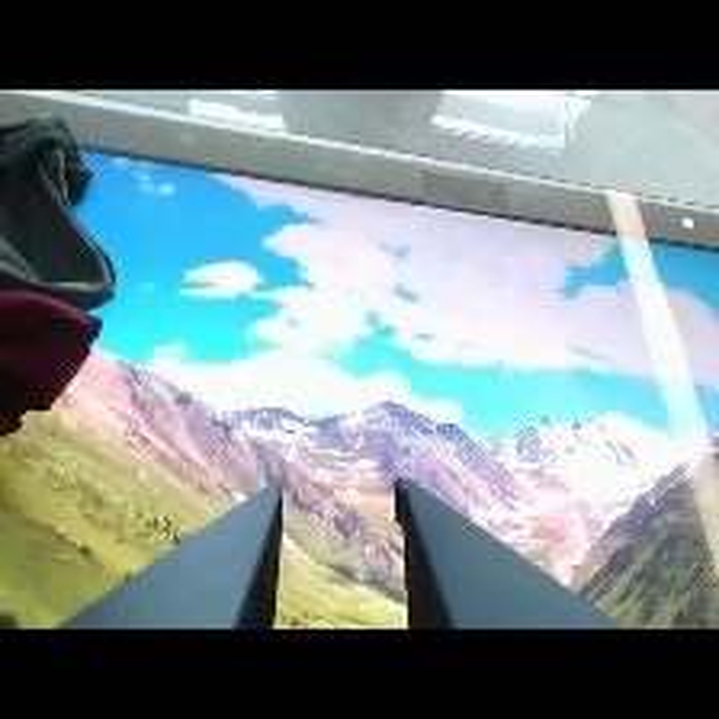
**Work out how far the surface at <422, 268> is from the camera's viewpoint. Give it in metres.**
0.792 m

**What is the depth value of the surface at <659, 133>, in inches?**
38.7 in

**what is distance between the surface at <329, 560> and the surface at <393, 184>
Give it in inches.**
16.8 in

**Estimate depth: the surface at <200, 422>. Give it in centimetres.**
65.2 cm

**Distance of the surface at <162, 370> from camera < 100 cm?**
yes

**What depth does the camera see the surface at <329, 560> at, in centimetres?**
62.2 cm

